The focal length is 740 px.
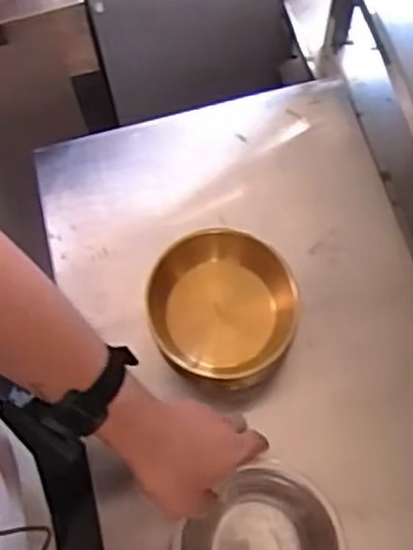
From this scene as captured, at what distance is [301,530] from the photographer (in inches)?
27.88

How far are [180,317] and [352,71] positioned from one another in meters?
0.462

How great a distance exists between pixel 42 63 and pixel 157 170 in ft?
0.685

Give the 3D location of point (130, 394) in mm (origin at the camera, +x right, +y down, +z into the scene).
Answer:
(-57, 89, 568)

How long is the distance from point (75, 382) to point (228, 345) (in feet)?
0.852

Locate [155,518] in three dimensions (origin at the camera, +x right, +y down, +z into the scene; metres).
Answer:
(-0.062, 0.284, 0.909)

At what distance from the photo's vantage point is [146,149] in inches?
35.82

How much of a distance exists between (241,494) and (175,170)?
1.239 feet

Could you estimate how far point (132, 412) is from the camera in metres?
0.563

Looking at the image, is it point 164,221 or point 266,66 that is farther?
point 266,66

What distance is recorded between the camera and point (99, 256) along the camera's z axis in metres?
0.851

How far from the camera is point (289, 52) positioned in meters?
1.157

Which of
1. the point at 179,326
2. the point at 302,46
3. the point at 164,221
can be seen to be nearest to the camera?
the point at 179,326

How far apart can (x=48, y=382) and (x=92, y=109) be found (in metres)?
0.791

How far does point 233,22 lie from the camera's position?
3.615ft

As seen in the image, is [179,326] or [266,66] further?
[266,66]

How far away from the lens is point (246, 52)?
3.766 ft

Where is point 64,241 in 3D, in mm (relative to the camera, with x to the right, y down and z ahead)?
(-167, -40, 864)

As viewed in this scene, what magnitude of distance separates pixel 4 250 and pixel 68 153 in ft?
1.449

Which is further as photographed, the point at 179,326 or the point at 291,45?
the point at 291,45

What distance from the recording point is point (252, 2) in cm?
107.6

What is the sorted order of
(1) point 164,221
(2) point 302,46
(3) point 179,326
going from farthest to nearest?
1. (2) point 302,46
2. (1) point 164,221
3. (3) point 179,326

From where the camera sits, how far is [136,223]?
0.869 metres
